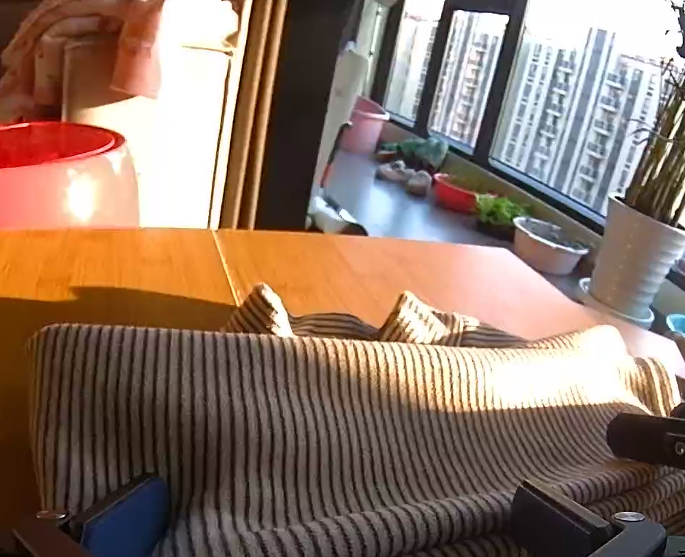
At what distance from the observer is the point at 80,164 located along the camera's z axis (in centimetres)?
42.5

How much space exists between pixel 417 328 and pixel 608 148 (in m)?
2.423

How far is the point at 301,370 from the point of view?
16.2 centimetres

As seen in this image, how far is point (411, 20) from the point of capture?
3.625 meters

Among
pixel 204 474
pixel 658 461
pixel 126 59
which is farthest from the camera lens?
pixel 126 59

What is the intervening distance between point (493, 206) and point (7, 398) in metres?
2.442

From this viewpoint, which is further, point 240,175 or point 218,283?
point 240,175

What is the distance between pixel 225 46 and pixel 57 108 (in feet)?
0.848

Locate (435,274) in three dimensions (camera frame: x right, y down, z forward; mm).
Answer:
(69, -3, 405)

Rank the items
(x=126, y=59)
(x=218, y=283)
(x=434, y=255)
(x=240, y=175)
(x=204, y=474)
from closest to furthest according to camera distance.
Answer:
1. (x=204, y=474)
2. (x=218, y=283)
3. (x=434, y=255)
4. (x=126, y=59)
5. (x=240, y=175)

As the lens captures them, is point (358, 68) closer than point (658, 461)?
No

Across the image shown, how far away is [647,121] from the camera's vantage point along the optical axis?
2053mm

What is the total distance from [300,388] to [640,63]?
8.257 ft

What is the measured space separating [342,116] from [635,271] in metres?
1.111

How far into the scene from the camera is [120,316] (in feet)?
0.881

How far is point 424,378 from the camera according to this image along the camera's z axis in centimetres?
17.6

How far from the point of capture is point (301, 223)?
1.539 m

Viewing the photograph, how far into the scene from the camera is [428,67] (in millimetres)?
3466

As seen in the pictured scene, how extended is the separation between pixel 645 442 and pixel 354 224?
1.702m

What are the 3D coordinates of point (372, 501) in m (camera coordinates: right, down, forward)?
(0.009, 0.063, 0.146)

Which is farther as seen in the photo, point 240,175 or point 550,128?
point 550,128

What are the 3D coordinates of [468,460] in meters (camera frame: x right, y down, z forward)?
(0.040, 0.056, 0.162)

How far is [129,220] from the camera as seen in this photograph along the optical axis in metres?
0.499
